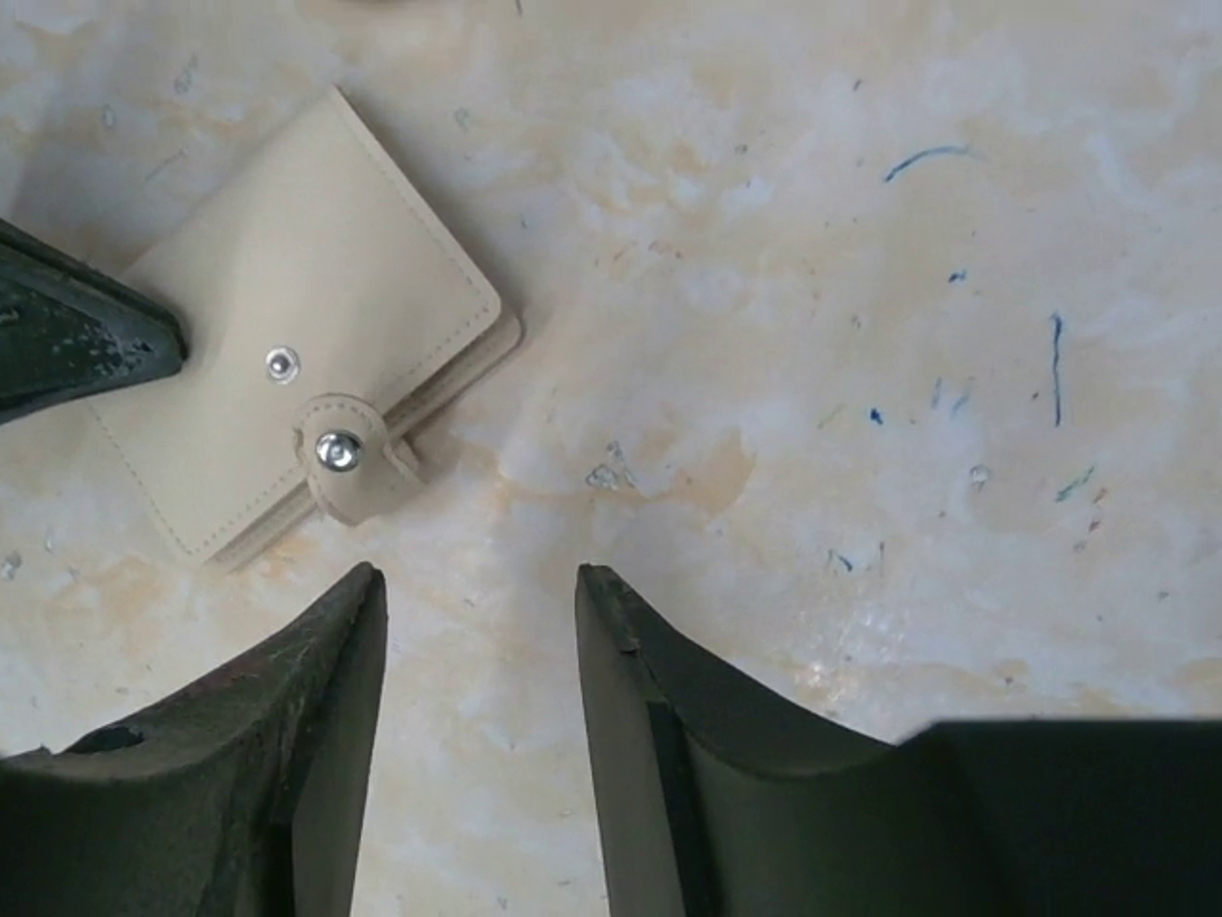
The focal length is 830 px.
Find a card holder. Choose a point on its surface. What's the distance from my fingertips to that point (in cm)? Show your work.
Where the fingertips would meet: at (484, 578), depth ~ 14.9 cm
Card holder: at (329, 295), depth ~ 20.1 cm
Forward = object depth - fingertip depth = 20.1 - 14.9 = 5.2 cm
Right of the fingertips ~ -3.9 cm
Down from the fingertips ~ -6.1 cm
Total distance = sqrt(forward**2 + right**2 + down**2) = sqrt(5.2**2 + (-3.9)**2 + (-6.1)**2) = 8.9 cm
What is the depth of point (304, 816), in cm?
7.9
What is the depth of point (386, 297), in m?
0.20
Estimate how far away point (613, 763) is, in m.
0.10
